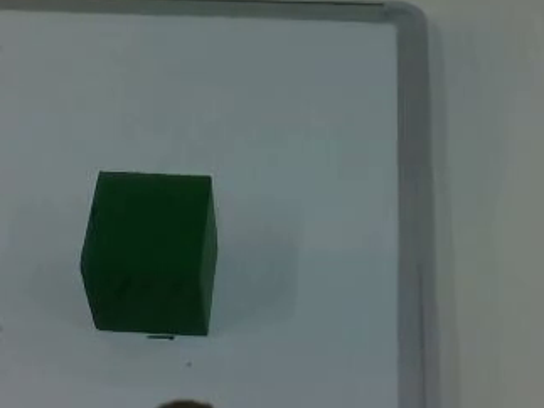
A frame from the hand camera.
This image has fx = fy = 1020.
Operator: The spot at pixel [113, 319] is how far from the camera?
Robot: Close to 16.8 inches.
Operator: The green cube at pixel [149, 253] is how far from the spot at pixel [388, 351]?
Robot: Just about 4.3 inches.
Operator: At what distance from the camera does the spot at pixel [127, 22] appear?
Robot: About 22.3 inches.
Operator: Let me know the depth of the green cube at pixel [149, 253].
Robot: I'd say 15.6 inches.
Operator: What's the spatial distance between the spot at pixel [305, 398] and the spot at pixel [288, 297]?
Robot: They're about 2.0 inches apart.
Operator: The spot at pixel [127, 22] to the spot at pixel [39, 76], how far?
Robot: I get 2.4 inches.
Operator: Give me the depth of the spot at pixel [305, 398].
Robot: Maybe 16.2 inches.
